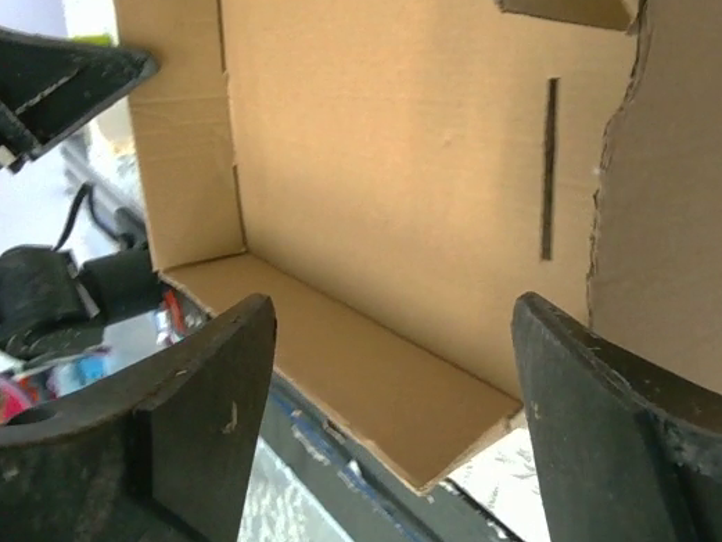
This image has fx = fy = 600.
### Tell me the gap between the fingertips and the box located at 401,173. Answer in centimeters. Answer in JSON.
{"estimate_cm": 12.4}

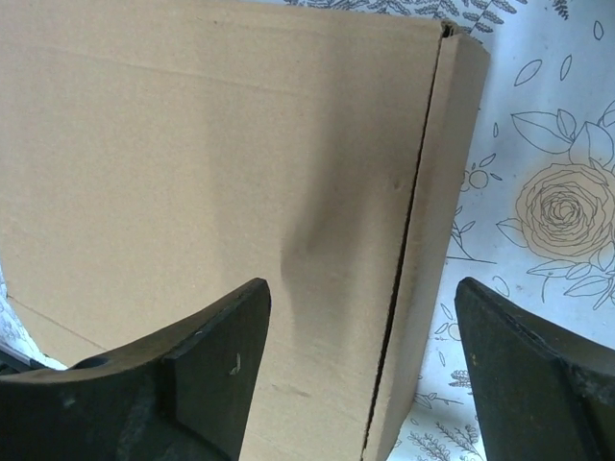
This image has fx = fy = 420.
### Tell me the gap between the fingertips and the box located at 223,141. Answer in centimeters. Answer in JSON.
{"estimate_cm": 7.2}

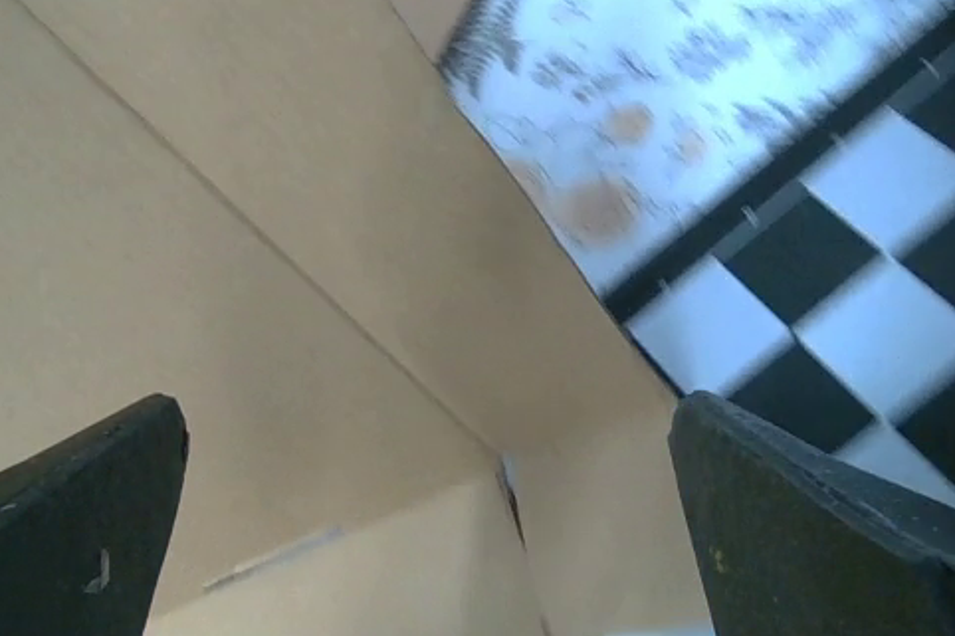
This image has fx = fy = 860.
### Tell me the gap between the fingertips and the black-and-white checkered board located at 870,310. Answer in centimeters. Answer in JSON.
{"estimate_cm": 16.3}

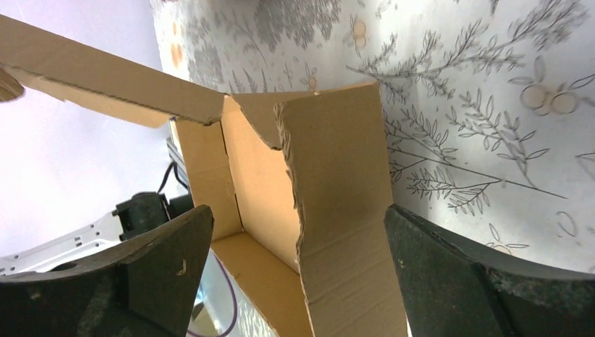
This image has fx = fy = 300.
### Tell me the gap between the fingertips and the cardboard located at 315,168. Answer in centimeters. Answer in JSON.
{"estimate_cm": 2.6}

